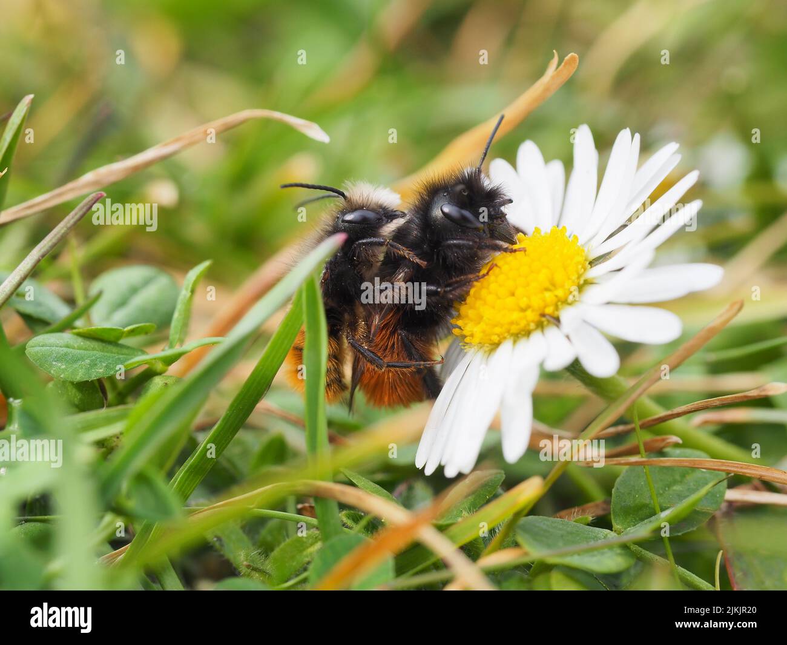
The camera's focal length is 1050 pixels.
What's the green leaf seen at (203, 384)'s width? 0.1 in
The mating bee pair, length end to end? 0.7 in
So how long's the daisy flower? 0.8 in
